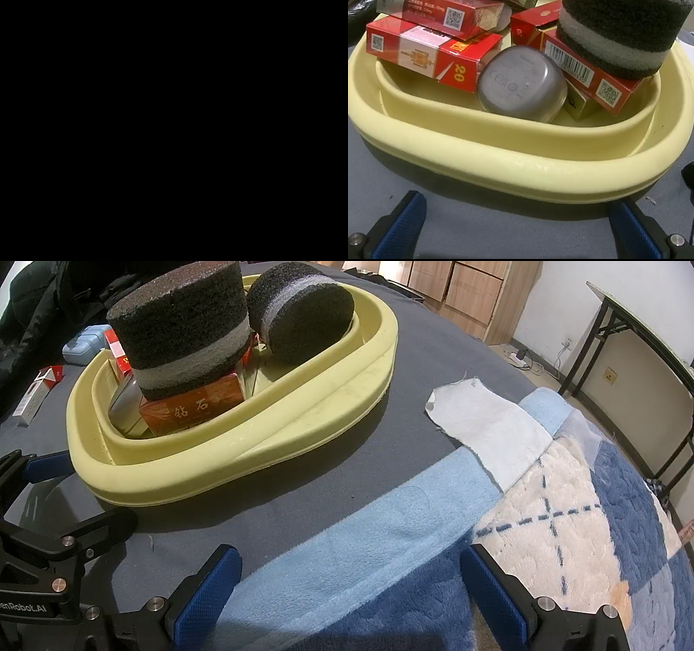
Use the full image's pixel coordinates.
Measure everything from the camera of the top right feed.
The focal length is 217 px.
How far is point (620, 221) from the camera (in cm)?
9.3
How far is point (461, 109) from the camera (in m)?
0.101
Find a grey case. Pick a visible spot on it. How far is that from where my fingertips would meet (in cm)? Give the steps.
Where the fingertips would meet: pixel (514, 189), depth ≈ 13.1 cm
Grey case: pixel (522, 83), depth ≈ 10.8 cm
Forward = object depth − fingertip depth = 10.8 − 13.1 = -2.3 cm
Right of the fingertips ≈ 0.4 cm
Down from the fingertips ≈ -6.0 cm
Total distance = √(forward² + right² + down²) = √((-2.3)² + 0.4² + (-6.0)²) = 6.4 cm
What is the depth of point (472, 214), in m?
0.104
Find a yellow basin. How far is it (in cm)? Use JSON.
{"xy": [518, 161], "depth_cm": 8.1}
